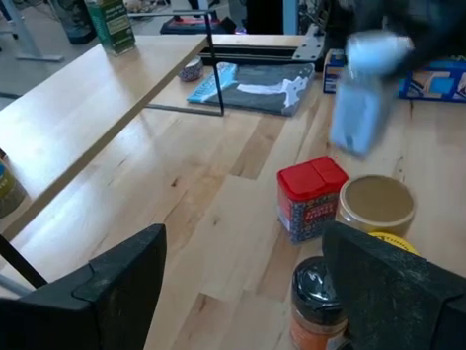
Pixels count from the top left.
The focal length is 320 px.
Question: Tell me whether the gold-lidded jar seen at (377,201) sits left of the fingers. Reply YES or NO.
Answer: NO

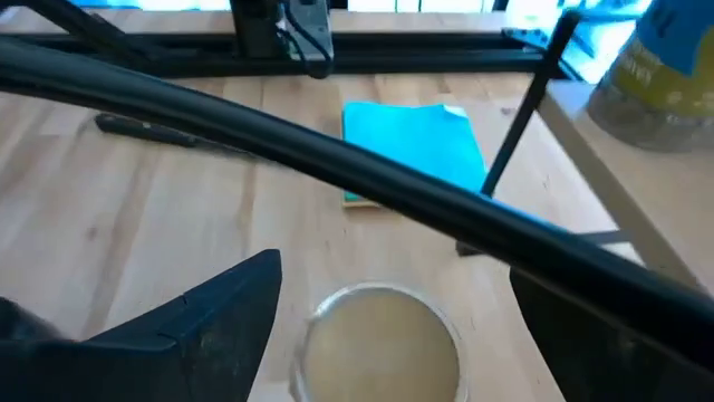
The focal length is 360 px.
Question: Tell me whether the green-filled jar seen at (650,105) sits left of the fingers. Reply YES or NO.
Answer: NO

